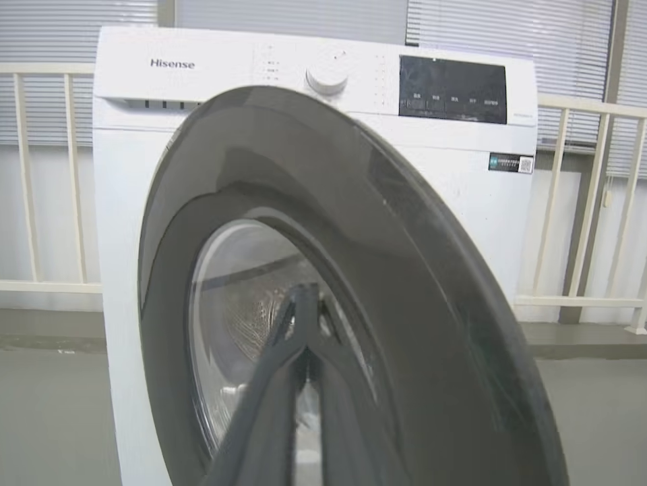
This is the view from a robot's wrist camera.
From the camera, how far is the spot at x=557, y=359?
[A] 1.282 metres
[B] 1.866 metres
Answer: A
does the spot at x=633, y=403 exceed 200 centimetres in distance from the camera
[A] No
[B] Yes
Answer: A
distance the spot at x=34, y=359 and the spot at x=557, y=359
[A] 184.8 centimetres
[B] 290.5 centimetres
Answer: A
